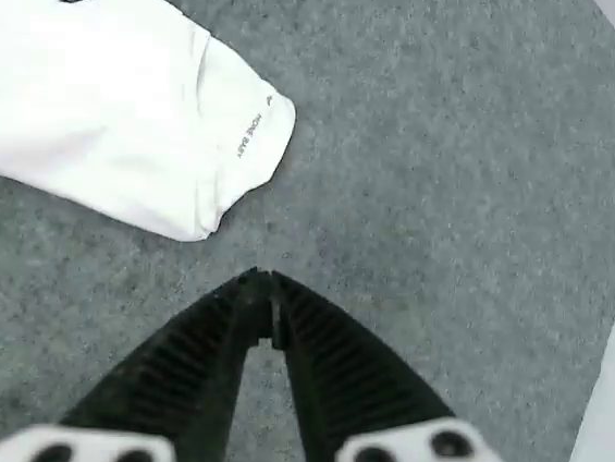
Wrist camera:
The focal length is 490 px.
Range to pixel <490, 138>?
Approx. 15 in.
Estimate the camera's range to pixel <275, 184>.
Approx. 12 in.
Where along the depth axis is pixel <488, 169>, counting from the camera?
Approx. 15 in.
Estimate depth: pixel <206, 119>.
Approx. 10 in.
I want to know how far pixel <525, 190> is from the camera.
Approx. 16 in.
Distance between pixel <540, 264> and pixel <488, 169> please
Approx. 4 in.
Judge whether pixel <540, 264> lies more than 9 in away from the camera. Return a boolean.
True
